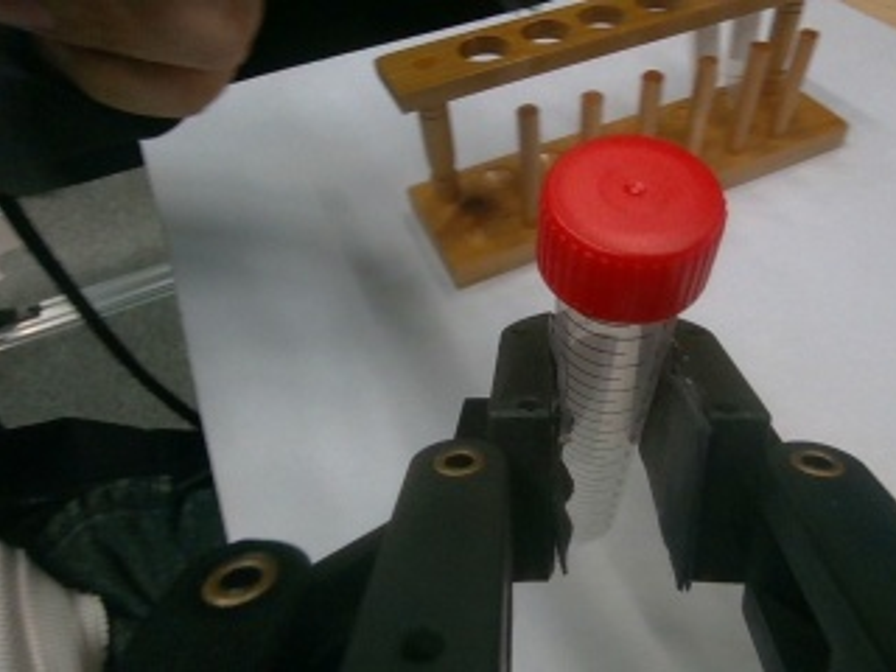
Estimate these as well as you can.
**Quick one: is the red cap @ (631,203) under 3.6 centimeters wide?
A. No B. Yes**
B.

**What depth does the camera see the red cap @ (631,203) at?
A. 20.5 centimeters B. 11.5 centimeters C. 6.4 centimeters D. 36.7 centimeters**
C.

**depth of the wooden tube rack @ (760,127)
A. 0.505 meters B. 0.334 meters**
B.

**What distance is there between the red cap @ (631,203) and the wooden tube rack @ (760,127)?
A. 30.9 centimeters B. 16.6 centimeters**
A.

